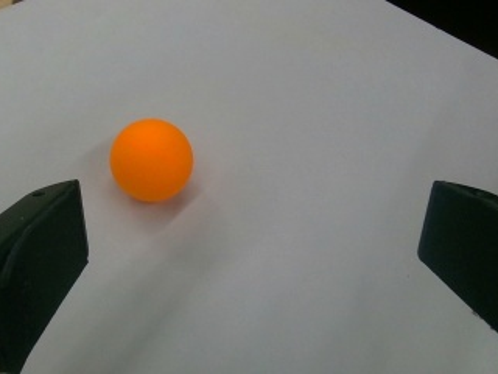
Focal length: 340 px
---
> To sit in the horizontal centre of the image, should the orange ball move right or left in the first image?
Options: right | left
right
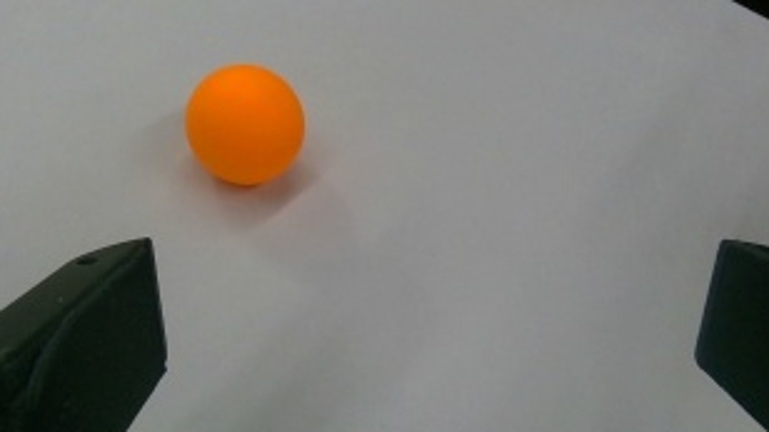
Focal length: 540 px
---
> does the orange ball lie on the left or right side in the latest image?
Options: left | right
left
